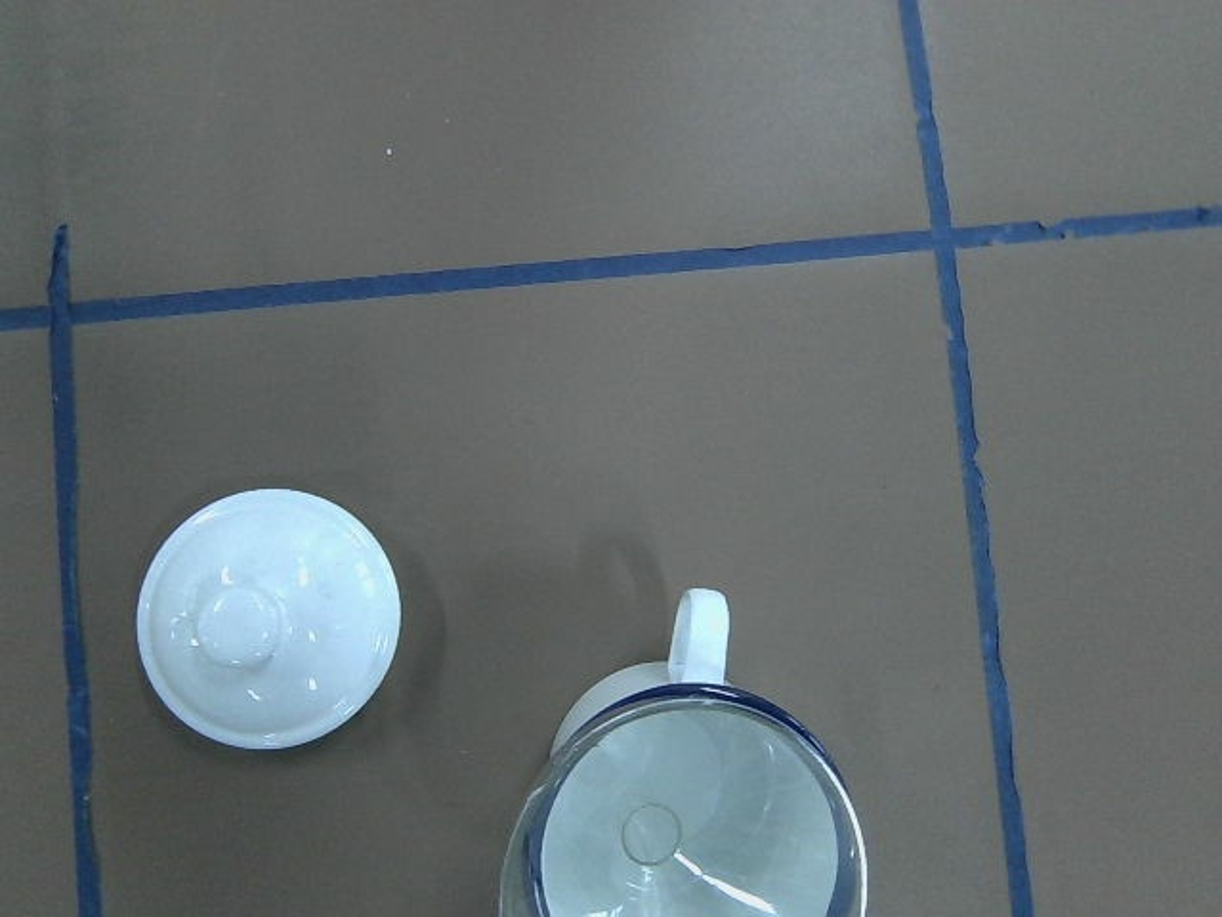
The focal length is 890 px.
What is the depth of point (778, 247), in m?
0.407
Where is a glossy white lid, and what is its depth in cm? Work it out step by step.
Location: (270, 593)
Opposite edges: (138, 618), (400, 618)
Apparent span = 400 - 138 = 262 px
True span ~ 10.8 cm
Depth = focal length * true span / apparent span = 890 * 10.8 / 262 = 36.7 cm
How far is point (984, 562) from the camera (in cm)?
40.2
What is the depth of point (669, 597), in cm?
39.4
